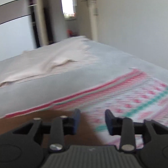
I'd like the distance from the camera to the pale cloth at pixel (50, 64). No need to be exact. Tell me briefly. Maybe 517 millimetres.
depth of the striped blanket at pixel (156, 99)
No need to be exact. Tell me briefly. I'd say 261 millimetres.
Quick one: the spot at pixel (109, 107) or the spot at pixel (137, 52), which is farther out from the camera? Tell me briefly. The spot at pixel (137, 52) is farther.
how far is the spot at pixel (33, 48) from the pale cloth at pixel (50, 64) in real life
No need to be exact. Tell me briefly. My estimate is 1376 millimetres.
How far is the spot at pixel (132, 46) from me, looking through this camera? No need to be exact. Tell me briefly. The depth is 1229 millimetres.
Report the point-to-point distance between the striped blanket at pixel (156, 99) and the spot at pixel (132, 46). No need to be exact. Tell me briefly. They're about 1125 millimetres apart.
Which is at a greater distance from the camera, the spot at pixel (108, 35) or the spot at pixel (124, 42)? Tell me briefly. the spot at pixel (108, 35)
